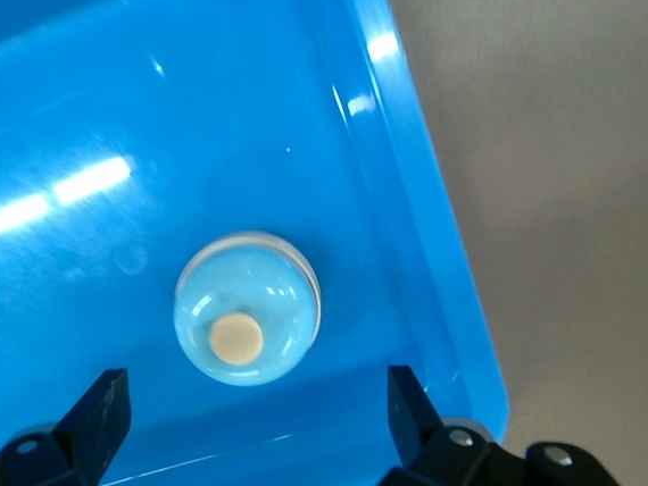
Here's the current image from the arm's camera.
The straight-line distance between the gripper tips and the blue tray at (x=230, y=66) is 12.7 cm.
